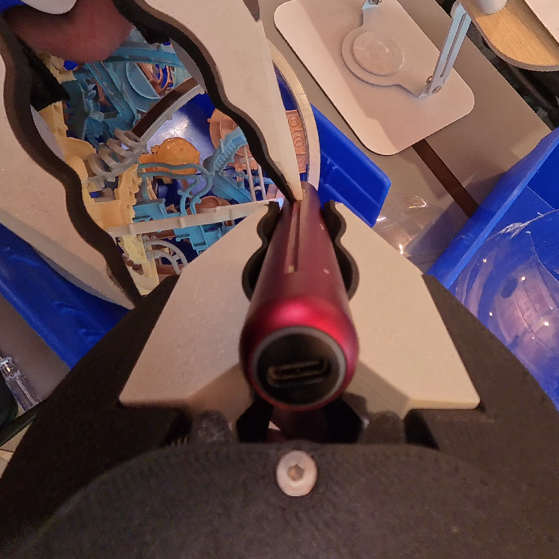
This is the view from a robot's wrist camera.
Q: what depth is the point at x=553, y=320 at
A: 10.9 in
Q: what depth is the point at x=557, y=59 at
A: 7.1 in
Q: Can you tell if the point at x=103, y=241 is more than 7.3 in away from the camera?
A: nope
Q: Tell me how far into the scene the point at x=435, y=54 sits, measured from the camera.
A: 14.7 in
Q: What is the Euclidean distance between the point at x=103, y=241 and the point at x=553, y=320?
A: 13.1 in
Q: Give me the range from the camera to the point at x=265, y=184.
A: 8.5 in
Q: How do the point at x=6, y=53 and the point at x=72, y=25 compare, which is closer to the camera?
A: the point at x=6, y=53
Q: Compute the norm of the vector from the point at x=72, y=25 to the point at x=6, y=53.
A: 1.7 in
